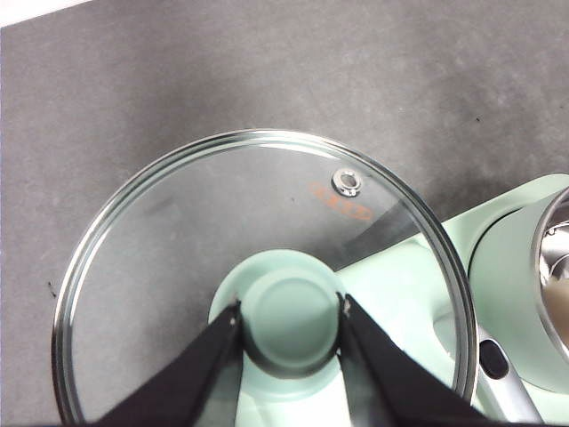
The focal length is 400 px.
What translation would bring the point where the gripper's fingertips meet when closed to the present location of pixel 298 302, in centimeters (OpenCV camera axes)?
(0.1, -0.6, -1.5)

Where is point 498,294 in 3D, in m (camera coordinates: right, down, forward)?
(0.151, 0.059, 0.296)

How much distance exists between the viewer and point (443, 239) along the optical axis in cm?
16.5

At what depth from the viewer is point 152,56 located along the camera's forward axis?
430 mm

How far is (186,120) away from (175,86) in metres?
0.040

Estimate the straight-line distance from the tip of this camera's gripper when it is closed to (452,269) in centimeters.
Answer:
7.5

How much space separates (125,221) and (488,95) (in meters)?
0.429

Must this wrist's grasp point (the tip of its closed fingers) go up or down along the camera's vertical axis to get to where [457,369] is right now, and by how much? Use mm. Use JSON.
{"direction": "down", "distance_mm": 30}

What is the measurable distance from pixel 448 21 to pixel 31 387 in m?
0.563

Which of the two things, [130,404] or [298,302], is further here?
[298,302]

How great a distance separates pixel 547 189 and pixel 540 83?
163 mm

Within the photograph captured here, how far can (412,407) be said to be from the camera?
6.9 centimetres

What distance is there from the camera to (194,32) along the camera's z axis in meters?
0.442

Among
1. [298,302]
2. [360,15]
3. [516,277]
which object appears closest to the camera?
[298,302]

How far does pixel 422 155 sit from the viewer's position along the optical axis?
427 mm

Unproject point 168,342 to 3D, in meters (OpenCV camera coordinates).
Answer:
(-0.054, 0.056, 0.177)

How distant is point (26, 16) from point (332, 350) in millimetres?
498

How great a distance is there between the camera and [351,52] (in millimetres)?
453

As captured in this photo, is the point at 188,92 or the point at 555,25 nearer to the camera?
the point at 188,92

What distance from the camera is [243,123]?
41.9 centimetres

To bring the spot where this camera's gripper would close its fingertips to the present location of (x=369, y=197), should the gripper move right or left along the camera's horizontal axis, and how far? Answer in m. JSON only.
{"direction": "right", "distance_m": 0.034}

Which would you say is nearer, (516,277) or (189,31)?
(516,277)

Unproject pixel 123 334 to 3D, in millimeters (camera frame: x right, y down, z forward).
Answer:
(-70, 50, 169)

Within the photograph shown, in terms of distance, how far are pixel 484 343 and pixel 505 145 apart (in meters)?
0.263

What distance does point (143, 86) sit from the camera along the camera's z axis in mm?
420

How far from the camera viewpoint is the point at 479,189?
0.423 metres

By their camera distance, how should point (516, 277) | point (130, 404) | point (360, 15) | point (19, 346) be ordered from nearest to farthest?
point (130, 404), point (516, 277), point (19, 346), point (360, 15)
